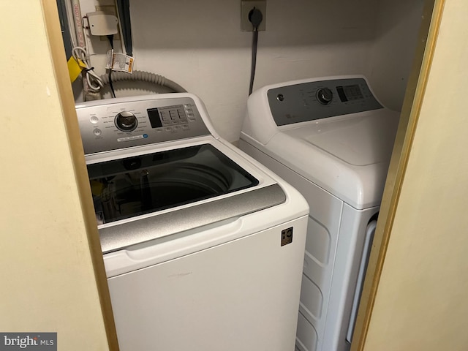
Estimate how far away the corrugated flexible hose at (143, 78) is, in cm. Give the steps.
Endpoints: (100, 76), (182, 86)
Physical size: about 30.6 cm
Size in pixels = sqrt((182 - 100)^2 + (86 - 76)^2) = 83 px
Focal length: about 370 px
Depth = focal length * physical size / size in pixels = 370 * 30.6 / 83 = 136.4 cm
